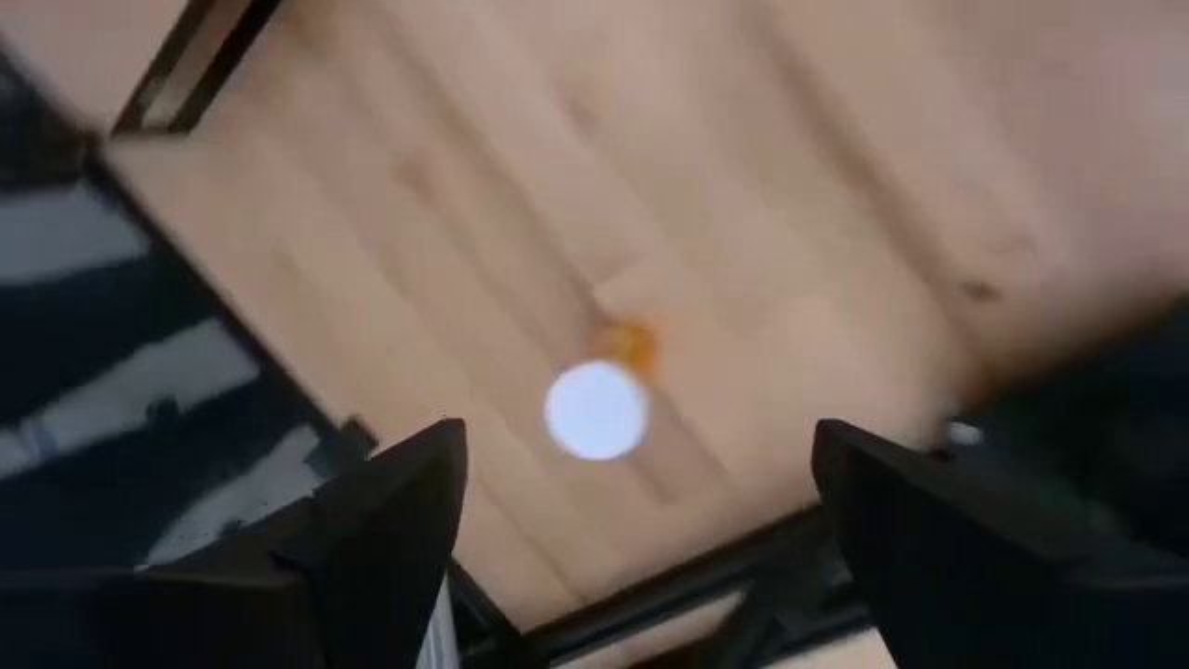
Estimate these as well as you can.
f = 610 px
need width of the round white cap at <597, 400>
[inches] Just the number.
1.7
